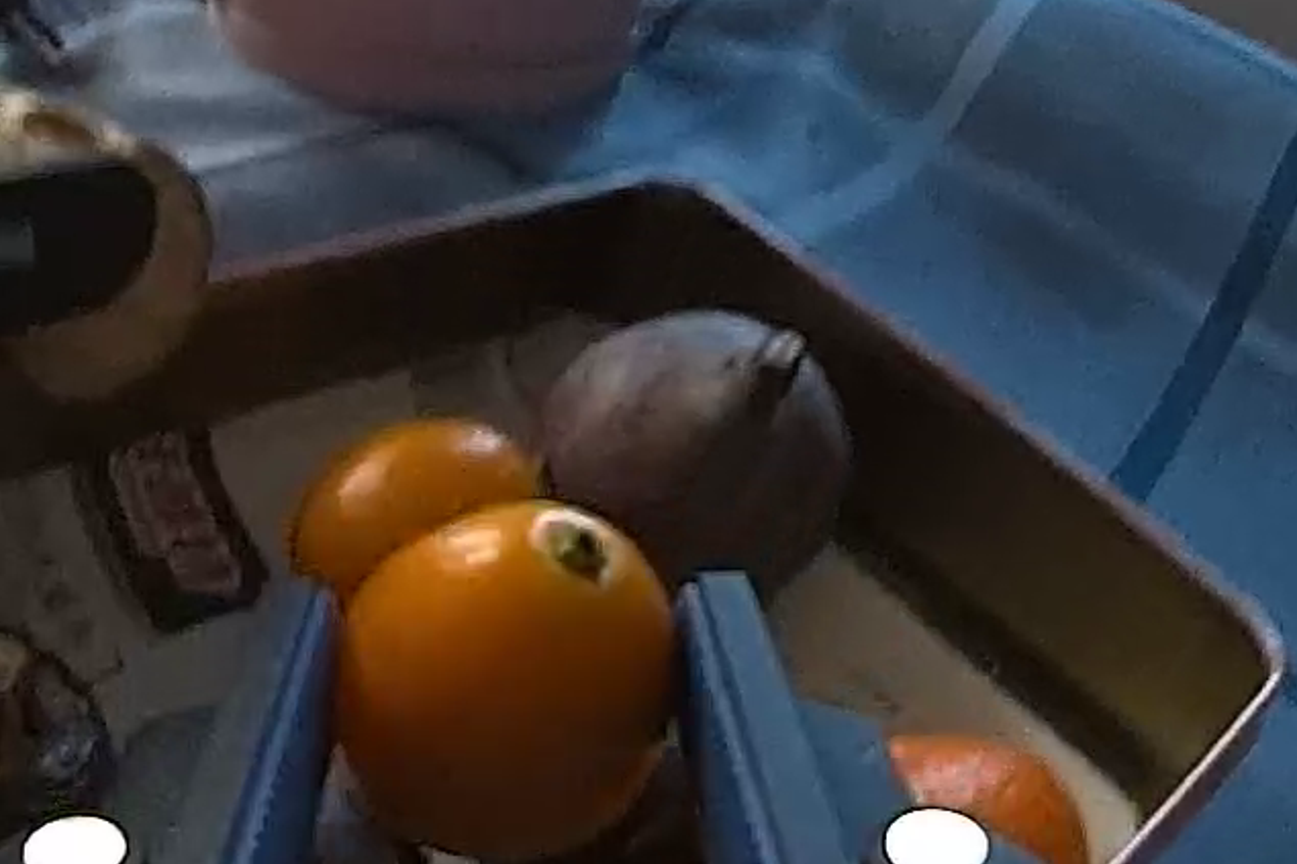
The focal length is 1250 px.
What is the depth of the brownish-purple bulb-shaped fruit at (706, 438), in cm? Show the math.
Physical span ≈ 4.8 cm
Edges: (588, 348), (831, 534)
Span in the image = √((831 - 588)² + (534 - 348)²) = 306 px
Distance = focal length × physical span / span in the image = 1250 × 4.8 / 306 = 19.6 cm
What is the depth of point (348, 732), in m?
0.111
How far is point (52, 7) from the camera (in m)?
0.363
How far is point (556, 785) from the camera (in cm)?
10.5
